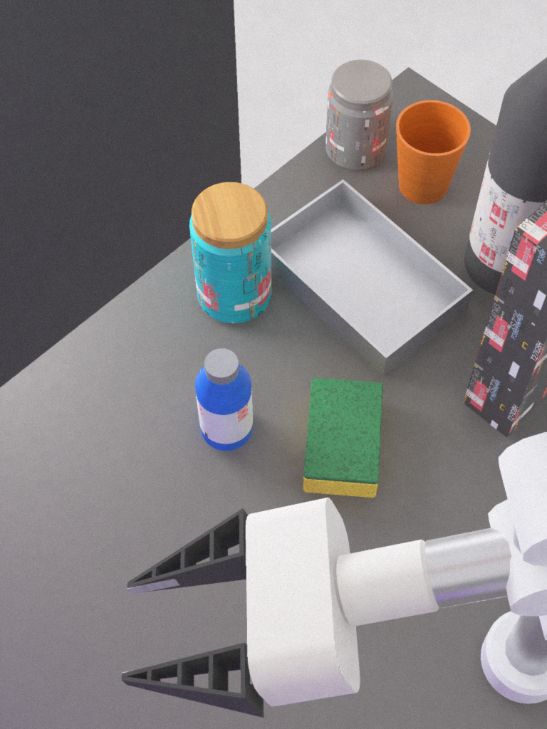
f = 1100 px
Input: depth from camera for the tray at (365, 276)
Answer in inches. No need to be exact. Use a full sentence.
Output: From the look of it, the tray at (365, 276) is 46in from the camera.
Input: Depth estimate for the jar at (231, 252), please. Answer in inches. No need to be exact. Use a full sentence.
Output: The distance from the camera to the jar at (231, 252) is 41in.
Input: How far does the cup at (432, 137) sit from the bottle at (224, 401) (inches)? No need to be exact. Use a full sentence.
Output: The distance from the bottle at (224, 401) to the cup at (432, 137) is 17in.
